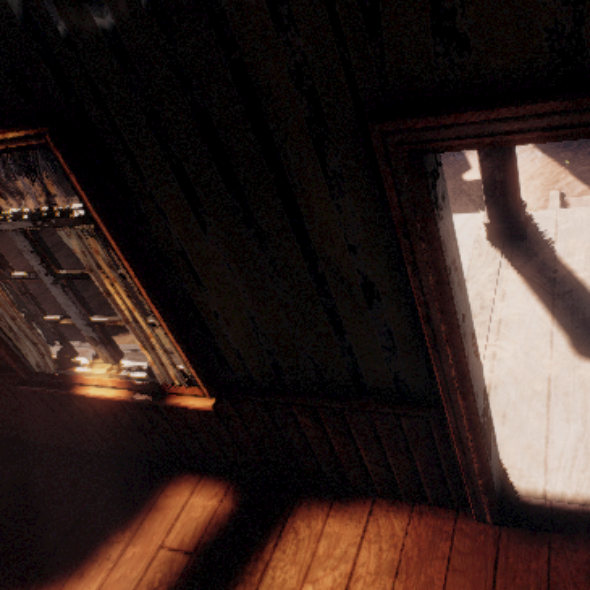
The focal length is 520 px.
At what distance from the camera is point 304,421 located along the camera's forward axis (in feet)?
9.66

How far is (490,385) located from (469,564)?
3.76 ft

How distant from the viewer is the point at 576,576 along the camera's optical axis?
2.47 m

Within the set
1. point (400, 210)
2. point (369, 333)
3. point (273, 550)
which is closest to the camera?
point (400, 210)

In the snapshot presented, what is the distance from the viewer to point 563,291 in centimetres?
383

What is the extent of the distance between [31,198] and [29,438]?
285 cm

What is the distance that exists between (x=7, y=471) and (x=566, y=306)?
446 centimetres

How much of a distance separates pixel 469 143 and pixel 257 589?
8.80ft

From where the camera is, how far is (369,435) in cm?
279

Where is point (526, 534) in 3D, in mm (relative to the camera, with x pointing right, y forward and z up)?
(1223, 2697, -1239)

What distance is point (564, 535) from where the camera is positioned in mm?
2613

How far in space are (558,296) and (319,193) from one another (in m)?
2.77

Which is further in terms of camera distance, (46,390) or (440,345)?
(46,390)

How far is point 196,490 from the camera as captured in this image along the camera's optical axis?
374 centimetres

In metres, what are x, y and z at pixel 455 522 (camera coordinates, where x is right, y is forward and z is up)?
(0.90, 2.89, -1.23)

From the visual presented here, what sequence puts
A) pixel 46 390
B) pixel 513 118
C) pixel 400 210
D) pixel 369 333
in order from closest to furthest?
pixel 513 118
pixel 400 210
pixel 369 333
pixel 46 390

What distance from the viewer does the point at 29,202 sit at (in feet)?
8.40

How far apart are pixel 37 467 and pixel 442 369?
3545 millimetres

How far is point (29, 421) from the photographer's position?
4.49 metres

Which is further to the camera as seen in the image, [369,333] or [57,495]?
[57,495]

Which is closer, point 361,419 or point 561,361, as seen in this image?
point 361,419

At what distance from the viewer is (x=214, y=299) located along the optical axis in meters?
2.61

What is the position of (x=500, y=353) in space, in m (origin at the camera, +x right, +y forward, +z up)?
(1.50, 3.62, -0.42)
